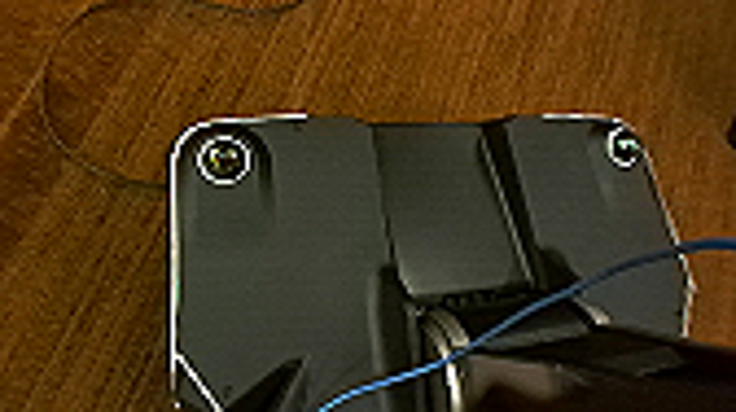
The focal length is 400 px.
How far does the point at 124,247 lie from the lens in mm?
647

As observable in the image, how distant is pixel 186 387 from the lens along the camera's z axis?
372 millimetres

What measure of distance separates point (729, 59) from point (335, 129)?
125.8 centimetres

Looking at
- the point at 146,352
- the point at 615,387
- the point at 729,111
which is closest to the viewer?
the point at 615,387

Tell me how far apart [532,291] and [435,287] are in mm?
126

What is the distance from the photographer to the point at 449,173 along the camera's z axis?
0.536 m

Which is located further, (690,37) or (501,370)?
(690,37)

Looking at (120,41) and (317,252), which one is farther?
(120,41)

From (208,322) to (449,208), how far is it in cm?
31.1

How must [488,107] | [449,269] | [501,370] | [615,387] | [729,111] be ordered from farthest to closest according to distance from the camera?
[729,111] > [488,107] > [449,269] > [501,370] > [615,387]

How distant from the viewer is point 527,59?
92.8 centimetres

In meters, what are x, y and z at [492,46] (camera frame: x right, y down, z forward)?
(0.286, -0.367, 0.908)

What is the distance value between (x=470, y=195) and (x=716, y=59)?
1.057 m

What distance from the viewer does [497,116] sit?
878 mm

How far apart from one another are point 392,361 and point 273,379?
0.304m

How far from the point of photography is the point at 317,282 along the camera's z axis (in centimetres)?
41.4

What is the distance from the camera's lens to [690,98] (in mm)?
1038

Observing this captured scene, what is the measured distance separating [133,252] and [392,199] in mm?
448

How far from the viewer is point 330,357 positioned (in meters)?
0.392

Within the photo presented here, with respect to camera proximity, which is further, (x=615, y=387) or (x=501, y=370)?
(x=501, y=370)

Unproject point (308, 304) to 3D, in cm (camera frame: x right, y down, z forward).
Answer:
(-6.0, 10.0, 40.6)

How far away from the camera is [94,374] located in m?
0.611

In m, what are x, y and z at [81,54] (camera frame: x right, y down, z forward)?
(-0.490, -0.260, 0.680)
